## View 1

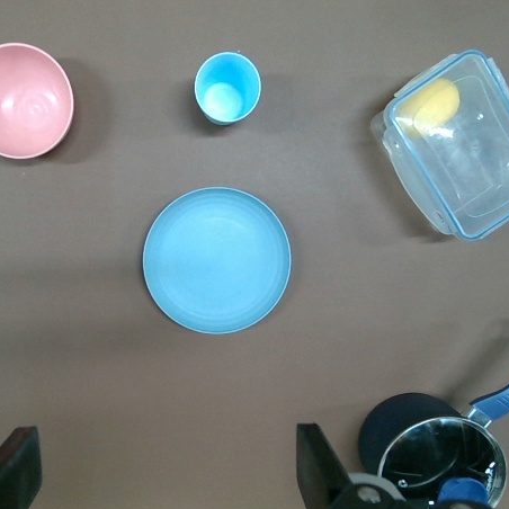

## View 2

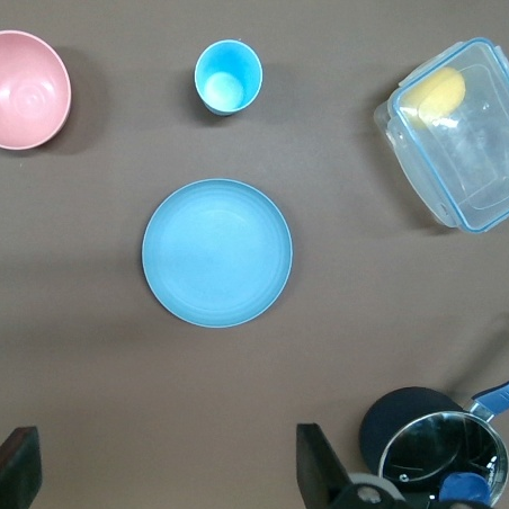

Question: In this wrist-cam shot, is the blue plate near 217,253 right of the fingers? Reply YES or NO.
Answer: YES

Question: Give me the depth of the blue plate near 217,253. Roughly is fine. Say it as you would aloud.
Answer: five hundred ninety-one millimetres

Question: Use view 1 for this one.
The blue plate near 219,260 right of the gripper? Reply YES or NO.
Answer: YES

